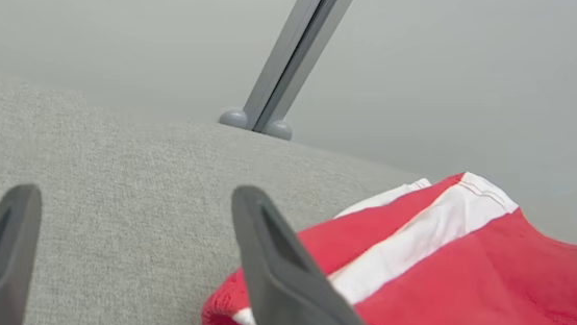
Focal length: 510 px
Looking at this photo, what's the depth of the spot at pixel <217, 160>? (Unit: centimeters) Just the number.
35.0
From this vantage point, how far off is the spot at pixel <378, 15>? (Unit: centimeters) Just the number.
69.9
Depth ordering question: the spot at pixel <316, 167> in front of the spot at pixel <56, 47> relative to the camera?
Yes.
How far from the spot at pixel <316, 167> is the spot at pixel <236, 44>? (Unit: centimeters) Just the number.
30.5
Looking at this photo, would you say the spot at pixel <152, 152> is nearer to the camera than the spot at pixel <236, 44>?
Yes.
